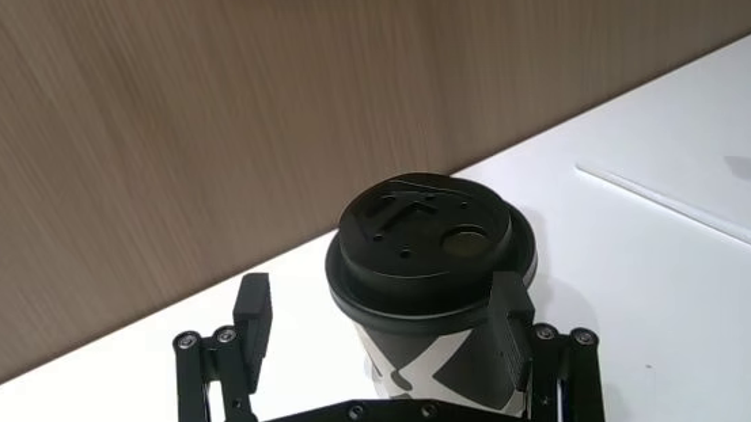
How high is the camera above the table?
The camera is at 22.7 cm.

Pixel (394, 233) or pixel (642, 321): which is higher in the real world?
It's pixel (394, 233).

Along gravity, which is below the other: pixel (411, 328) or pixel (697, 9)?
It's pixel (697, 9).

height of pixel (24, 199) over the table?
It's 9.9 cm up.

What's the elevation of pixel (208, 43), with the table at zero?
Its height is 15.6 cm.

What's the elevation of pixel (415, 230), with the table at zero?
Its height is 10.3 cm.

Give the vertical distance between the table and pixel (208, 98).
It's 12.3 cm up.

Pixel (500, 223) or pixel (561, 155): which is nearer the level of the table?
Pixel (561, 155) is lower.

